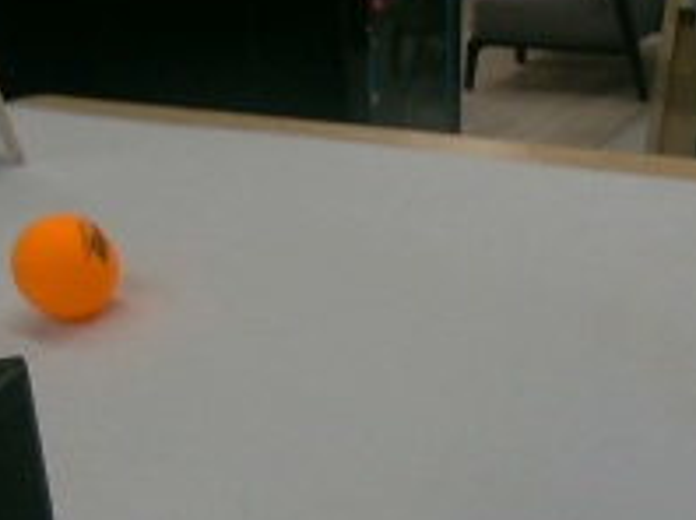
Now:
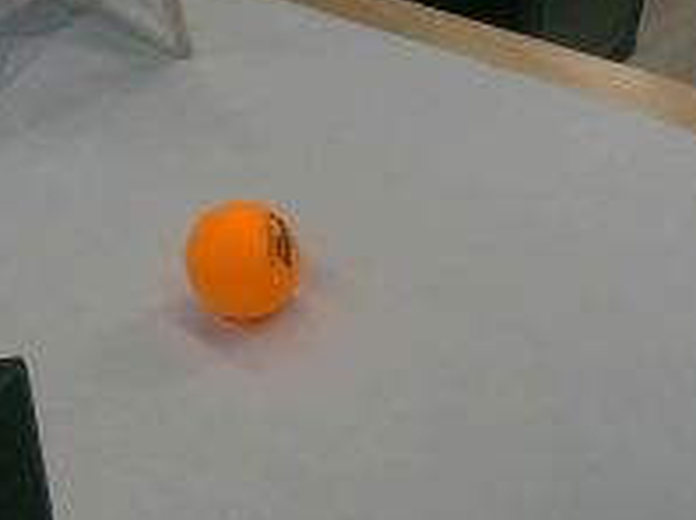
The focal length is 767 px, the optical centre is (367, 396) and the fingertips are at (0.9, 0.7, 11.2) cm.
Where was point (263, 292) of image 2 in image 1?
[85, 287]
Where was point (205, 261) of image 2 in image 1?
[27, 266]
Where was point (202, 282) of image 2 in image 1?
[27, 287]
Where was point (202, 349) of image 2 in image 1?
[33, 346]
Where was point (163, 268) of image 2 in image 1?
out of view
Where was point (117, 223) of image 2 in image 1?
out of view
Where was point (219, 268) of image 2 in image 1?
[40, 270]
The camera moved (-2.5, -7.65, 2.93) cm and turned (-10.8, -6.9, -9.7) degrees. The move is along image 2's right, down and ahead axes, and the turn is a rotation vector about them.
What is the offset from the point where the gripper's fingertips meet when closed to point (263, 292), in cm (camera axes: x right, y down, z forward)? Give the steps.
In image 1: (85, 287)
Lens distortion: small
Without the rotation = (85, 287) rotated by (10.8, 6.9, 9.7) degrees = (209, 101)
Parallax in y = 101 - 292 = -191 px
Pixels from centre = 101 - 396 = -295 px
Depth = (focal length · move down - pixels from centre · move ahead) / parallax = (767 · (-7.65) - (-295) · 2.93) / (-191) = (-5867.55 - (-864.35)) / (-191) = -5003.2 / (-191) = 26.2 cm
Right of the camera = (x - centre x) · depth / focal length = (263 - 367) · 26.2 / 767 = -3.6 cm
Down from the camera = (y - centre y) · depth / focal length = (292 - 396) · 26.2 / 767 = -3.6 cm
Offset = (right, down, depth) - fingertips = (-3.6, -3.6, 26.2) - (0.9, 0.7, 11.2) = (-4.5, -4.3, 15.0) cm
Would closing now pinch that exact spot? no
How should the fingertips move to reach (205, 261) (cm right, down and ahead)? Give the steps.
In image 1: (27, 266)
Lens distortion: small
Without the rotation = (27, 266) rotated by (10.8, 6.9, 9.7) degrees = (155, 71)
Parallax in y = 71 - 261 = -190 px
Pixels from centre = 71 - 396 = -325 px
Depth = (focal length · move down - pixels from centre · move ahead) / parallax = (767 · (-7.65) - (-325) · 2.93) / (-190) = (-5867.55 - (-952.25)) / (-190) = -4915.3 / (-190) = 25.9 cm
Right of the camera = (x - centre x) · depth / focal length = (205 - 367) · 25.9 / 767 = -5.5 cm
Down from the camera = (y - centre y) · depth / focal length = (261 - 396) · 25.9 / 767 = -4.6 cm
Offset = (right, down, depth) - fingertips = (-5.5, -4.6, 25.9) - (0.9, 0.7, 11.2) = (-6.4, -5.3, 14.7) cm
Would closing now pinch that exact spot? no
